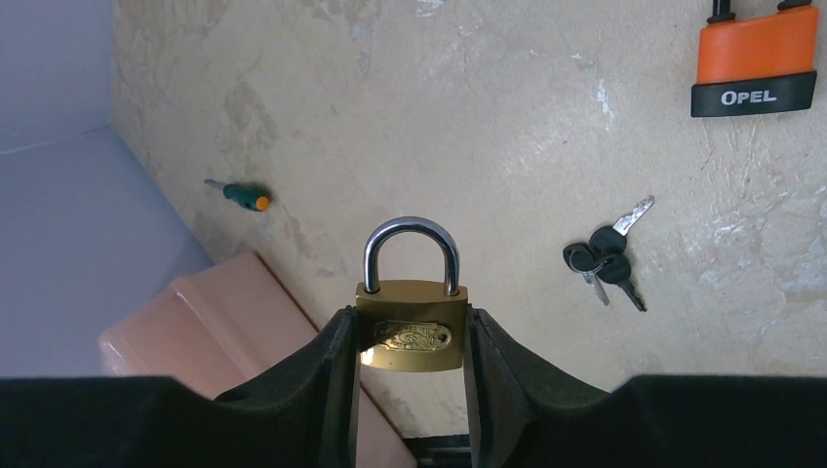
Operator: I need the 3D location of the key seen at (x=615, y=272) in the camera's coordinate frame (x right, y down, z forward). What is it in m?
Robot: (0.132, 0.022, 0.287)
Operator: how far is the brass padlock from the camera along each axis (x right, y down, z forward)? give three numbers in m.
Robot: (-0.003, 0.023, 0.140)
